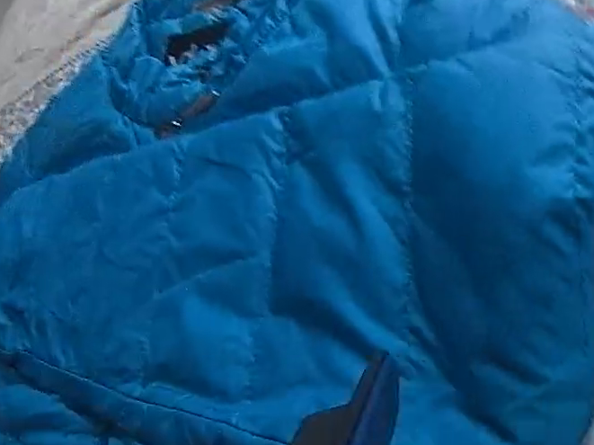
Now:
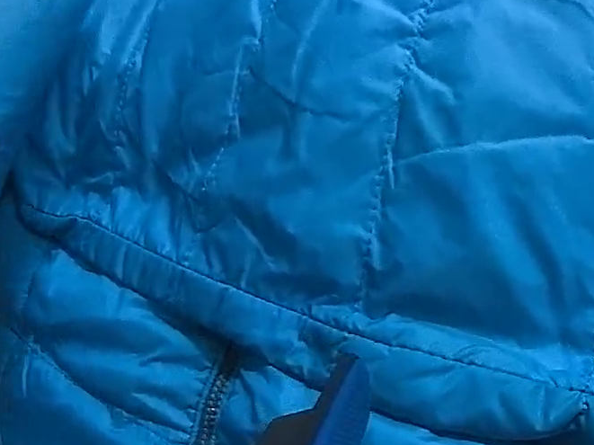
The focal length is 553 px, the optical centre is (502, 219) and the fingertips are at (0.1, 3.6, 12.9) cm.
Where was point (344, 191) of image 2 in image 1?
[134, 315]
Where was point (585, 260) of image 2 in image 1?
[242, 338]
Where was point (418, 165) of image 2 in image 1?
[166, 296]
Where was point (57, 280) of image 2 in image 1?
[16, 393]
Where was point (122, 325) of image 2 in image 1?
[52, 415]
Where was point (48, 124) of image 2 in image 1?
out of view
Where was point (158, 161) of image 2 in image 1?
[52, 305]
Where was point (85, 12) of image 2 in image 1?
[15, 203]
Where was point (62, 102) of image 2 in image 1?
[3, 269]
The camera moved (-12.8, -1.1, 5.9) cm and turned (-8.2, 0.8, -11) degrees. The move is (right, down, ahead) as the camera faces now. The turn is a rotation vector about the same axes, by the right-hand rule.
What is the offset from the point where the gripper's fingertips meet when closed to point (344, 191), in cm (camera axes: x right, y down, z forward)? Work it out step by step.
Same point in image 1: (134, 315)
Lens distortion: too large to triangulate
Estimated depth ~ 15.1 cm
Right of the camera = (x - centre x) * depth / focal length = (344 - 502) * 15.1 / 553 = -4.3 cm
Down from the camera = (y - centre y) * depth / focal length = (191 - 219) * 15.1 / 553 = -0.8 cm
Offset = (right, down, depth) - fingertips = (-4.3, -0.8, 15.1) - (0.1, 3.6, 12.9) = (-4.4, -4.4, 2.2) cm
Would closing now pinch that exact spot? no
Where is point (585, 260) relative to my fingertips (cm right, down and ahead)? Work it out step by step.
Same point in image 1: (242, 338)
Lens distortion: too large to triangulate
Estimated depth ~ 13.6 cm
Right of the camera = (x - centre x) * depth / focal length = (585 - 502) * 13.6 / 553 = 2.0 cm
Down from the camera = (y - centre y) * depth / focal length = (260 - 219) * 13.6 / 553 = 1.0 cm
Offset = (right, down, depth) - fingertips = (2.0, 1.0, 13.6) - (0.1, 3.6, 12.9) = (1.9, -2.6, 0.7) cm
Would closing now pinch that exact spot? no
